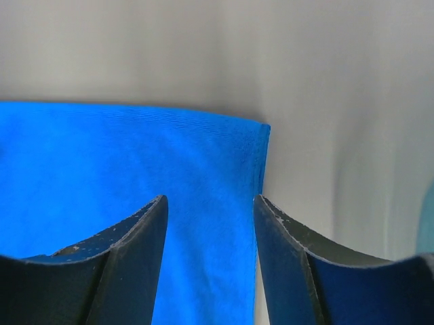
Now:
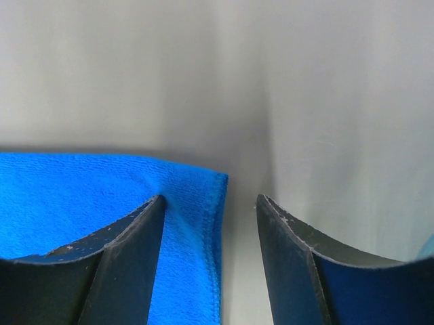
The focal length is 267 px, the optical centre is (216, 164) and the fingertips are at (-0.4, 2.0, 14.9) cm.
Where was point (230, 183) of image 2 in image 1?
[272, 133]
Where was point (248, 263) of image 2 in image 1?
[289, 192]
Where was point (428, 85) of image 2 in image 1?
out of view
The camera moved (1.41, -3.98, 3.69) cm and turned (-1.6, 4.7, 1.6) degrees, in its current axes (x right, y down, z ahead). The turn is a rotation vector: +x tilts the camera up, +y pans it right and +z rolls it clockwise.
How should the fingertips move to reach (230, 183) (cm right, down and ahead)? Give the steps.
Match in image 1: (272, 133)
Lens distortion: small
Without the rotation = (272, 133) rotated by (1.6, -4.7, -1.6) degrees = (249, 125)
Disparity in y = 125 − 183 = -58 px
Pixels from centre = 125 − 164 = -39 px
Depth = (focal length × move down − pixels from centre × move ahead) / disparity = (267 × (-3.98) − (-39) × 3.69) / (-58) = (-1062.66 − (-143.91)) / (-58) = -918.75 / (-58) = 15.8 cm
Right of the camera = (x − centre x) × depth / focal length = (230 − 216) × 15.8 / 267 = 0.8 cm
Down from the camera = (y − centre y) × depth / focal length = (183 − 164) × 15.8 / 267 = 1.1 cm
From the fingertips = (right, down, depth) − fingertips = (0.8, 1.1, 15.8) − (-0.4, 2.0, 14.9) = (1.2, -0.9, 0.9) cm
If I closed now, would that point be between the fingertips? maybe
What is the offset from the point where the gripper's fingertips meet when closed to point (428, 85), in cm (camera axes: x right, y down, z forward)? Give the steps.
Match in image 1: out of view, so can't triangulate
Depth by eye ≈ 13.5 cm
Right of the camera ≈ 10.9 cm
Down from the camera ≈ -4.1 cm
From the fingertips = (right, down, depth) − fingertips = (10.9, -4.1, 13.5) − (-0.4, 2.0, 14.9) = (11.3, -6.1, -1.4) cm
If I closed now, would that point be between the fingertips? no
